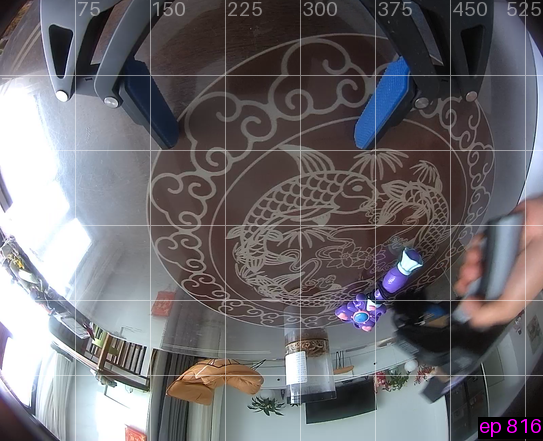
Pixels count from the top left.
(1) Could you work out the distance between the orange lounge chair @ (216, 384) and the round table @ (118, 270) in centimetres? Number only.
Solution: 189.7
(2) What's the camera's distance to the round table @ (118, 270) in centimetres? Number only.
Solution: 20.0
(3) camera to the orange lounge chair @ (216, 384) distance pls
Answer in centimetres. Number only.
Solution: 132.7
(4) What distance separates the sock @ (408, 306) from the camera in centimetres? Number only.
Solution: 20.7
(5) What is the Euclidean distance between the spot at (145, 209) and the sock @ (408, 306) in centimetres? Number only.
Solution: 31.6
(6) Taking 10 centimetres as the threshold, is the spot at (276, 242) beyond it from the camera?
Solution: Yep
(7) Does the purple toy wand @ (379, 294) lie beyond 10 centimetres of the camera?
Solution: Yep
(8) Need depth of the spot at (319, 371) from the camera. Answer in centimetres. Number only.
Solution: 26.6
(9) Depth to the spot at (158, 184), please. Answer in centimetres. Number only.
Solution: 13.3
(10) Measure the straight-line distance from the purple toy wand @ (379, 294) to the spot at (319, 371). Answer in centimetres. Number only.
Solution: 20.2
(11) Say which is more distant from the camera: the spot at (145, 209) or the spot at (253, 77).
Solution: spot at (145, 209)
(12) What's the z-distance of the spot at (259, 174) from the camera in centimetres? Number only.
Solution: 13.0
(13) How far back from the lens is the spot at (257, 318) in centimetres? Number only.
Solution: 25.0
